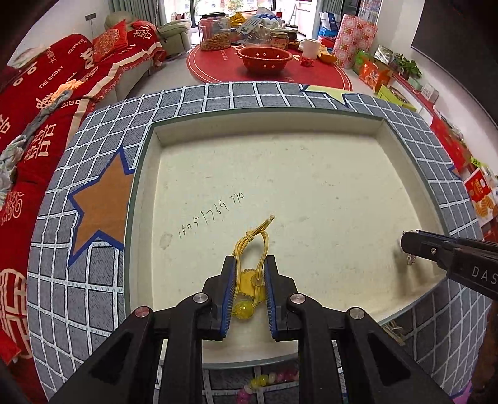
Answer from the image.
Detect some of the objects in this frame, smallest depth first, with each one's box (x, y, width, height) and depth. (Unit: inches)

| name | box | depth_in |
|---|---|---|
| white shallow tray | [125, 109, 319, 255] | 6.7 |
| red plastic colander | [237, 47, 56, 28] | 17.3 |

